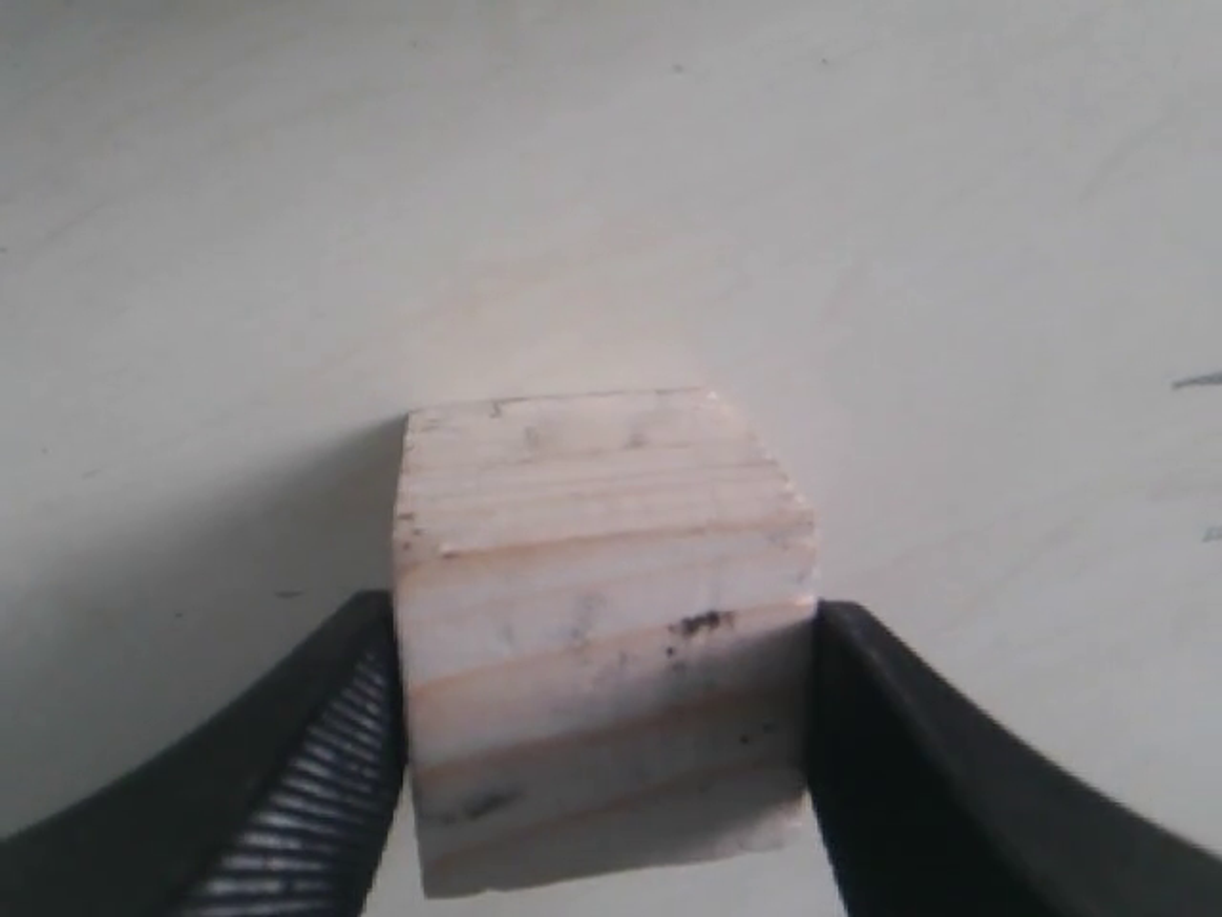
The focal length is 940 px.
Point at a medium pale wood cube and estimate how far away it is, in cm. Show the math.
Position in the image: (604, 553)
Endpoints: (404, 653), (807, 620)
Size in pixels = √((807 − 404)² + (653 − 620)²) = 404 px
Actual size ≈ 4.5 cm
Distance = focal length × actual size ÷ size in pixels = 940 × 4.5 ÷ 404 = 10.5 cm
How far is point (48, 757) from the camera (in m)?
0.154
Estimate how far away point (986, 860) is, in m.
0.070
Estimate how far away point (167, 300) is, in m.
0.132
